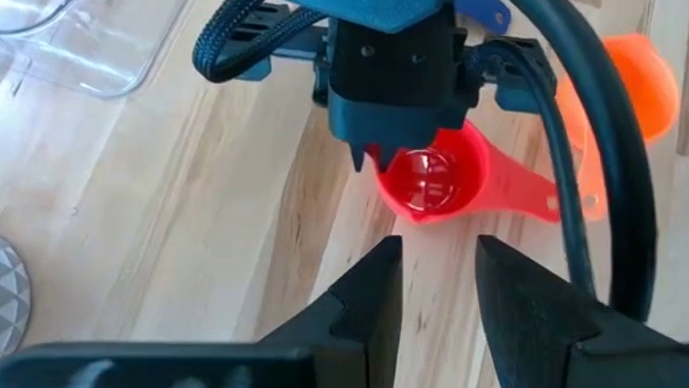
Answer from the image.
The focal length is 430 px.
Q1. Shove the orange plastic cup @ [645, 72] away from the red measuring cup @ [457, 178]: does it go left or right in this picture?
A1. Right.

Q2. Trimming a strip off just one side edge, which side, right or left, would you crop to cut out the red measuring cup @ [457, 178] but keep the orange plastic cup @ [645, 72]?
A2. Left.

